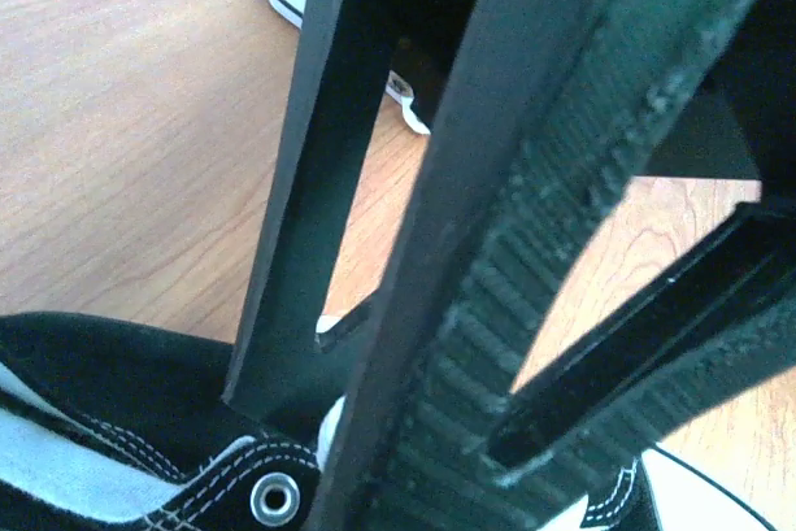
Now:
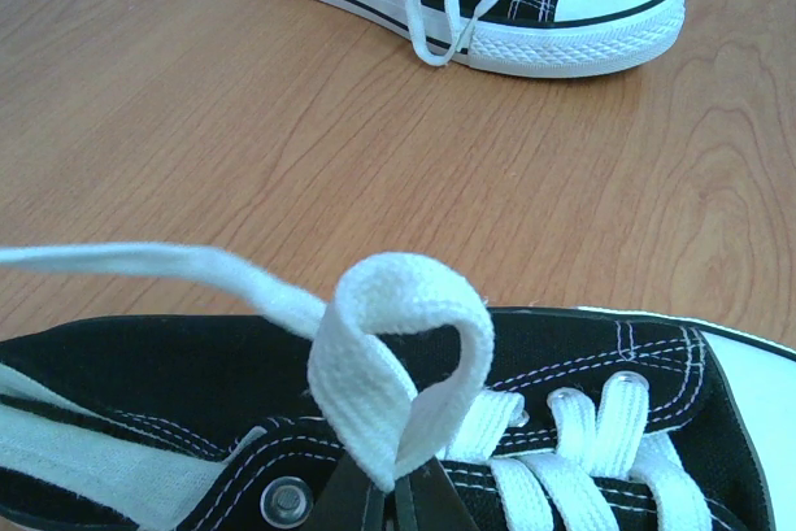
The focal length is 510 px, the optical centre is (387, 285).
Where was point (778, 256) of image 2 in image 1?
hidden
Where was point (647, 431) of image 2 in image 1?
[582, 527]
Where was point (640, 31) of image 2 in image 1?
hidden
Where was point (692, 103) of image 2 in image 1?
[632, 220]
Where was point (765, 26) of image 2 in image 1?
hidden
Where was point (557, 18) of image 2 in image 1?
hidden
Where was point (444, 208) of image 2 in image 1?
hidden
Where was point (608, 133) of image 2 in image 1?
hidden
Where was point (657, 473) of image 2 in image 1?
out of view
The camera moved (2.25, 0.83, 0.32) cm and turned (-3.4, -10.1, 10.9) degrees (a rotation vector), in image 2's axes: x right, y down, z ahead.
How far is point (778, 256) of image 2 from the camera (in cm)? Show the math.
Same point in image 1: hidden, so can't triangulate
Depth by eye ≈ 19.8 cm
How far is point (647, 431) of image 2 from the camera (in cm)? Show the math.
Same point in image 1: (582, 527)
Lens distortion: small
With the camera's turn undone = (582, 527) rotated by (3.4, 10.1, -10.9) degrees = (731, 460)
Parallax in x = 731 - 647 = 84 px
Pixels from centre = 731 - 387 = 344 px
Depth = (focal length · move right - pixels from centre · move ahead) / parallax = (510 · 2.25 - 344 · 0.32) / 84 = (1147.5 - 110.08) / 84 = 1037.42 / 84 = 12.4 cm
